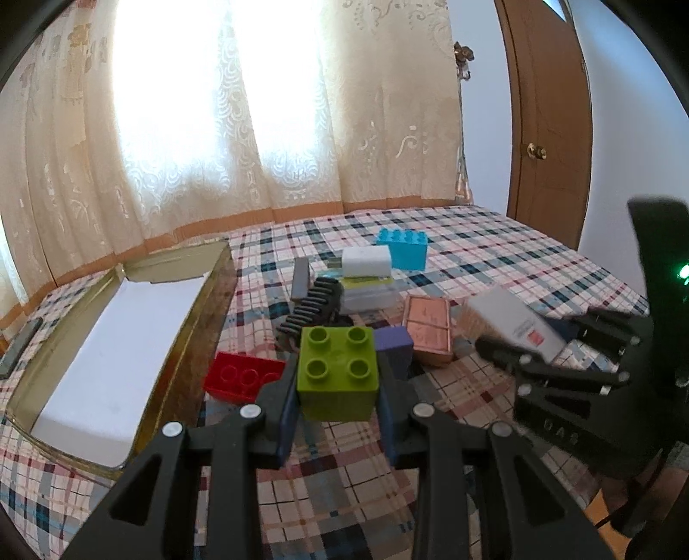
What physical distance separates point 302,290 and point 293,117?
361mm

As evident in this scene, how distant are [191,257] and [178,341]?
0.200 meters

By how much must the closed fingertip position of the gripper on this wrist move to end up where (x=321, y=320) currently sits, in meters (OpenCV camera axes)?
(-0.010, -0.016, 0.059)

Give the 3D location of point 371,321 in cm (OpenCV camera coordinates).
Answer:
(3.2, 2.5, 24.0)

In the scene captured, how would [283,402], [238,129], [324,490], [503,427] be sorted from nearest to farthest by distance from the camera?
[503,427], [283,402], [324,490], [238,129]

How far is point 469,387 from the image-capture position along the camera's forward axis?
0.547 ft

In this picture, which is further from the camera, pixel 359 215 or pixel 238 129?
pixel 359 215

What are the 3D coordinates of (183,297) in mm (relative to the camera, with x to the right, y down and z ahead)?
(-188, 3, 285)

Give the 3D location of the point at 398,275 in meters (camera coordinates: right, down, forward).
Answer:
(0.075, -0.023, 0.313)

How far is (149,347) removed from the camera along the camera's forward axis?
0.207 meters

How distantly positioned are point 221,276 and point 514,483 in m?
0.280

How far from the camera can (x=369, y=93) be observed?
0.409 metres

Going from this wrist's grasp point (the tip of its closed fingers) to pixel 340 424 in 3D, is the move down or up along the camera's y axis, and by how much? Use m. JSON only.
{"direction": "down", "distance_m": 0.047}

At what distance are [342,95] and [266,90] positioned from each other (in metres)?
0.149

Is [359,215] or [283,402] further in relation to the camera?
[359,215]

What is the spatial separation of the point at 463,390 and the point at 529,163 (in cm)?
94.6

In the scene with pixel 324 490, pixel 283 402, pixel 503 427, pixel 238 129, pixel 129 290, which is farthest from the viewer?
pixel 238 129

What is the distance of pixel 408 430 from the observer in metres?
0.072

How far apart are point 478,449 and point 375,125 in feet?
1.821

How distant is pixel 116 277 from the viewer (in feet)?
0.931

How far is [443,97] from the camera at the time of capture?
0.438 metres

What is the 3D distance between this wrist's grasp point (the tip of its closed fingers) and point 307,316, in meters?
0.063

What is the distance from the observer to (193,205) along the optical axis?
455 mm

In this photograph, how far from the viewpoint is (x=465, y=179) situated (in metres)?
0.630

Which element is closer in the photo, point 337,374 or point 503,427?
point 503,427

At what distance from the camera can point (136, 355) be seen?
0.198 meters

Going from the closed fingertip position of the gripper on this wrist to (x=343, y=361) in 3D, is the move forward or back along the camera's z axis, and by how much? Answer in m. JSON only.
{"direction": "back", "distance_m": 0.031}
